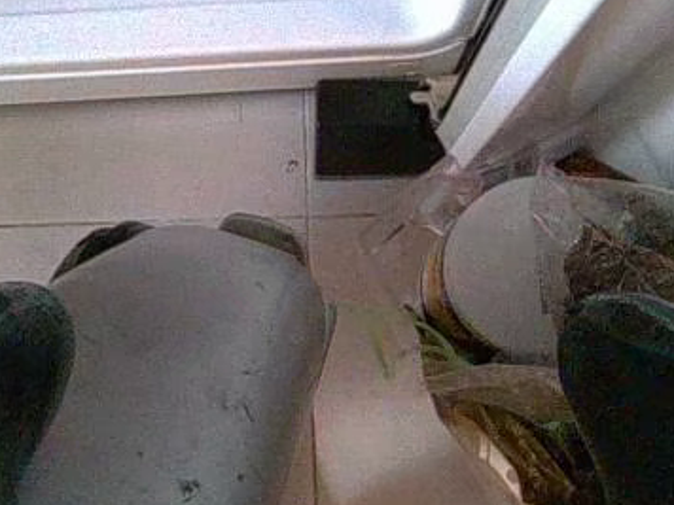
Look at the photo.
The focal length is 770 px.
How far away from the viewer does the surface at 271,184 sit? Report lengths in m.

0.500 m.

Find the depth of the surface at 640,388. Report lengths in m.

0.085 m.

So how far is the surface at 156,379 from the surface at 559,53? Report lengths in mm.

184 mm.

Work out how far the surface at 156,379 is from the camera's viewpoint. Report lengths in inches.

5.1 in.

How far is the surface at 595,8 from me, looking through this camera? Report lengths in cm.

21.4 cm.

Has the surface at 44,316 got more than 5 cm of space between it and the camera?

Yes.

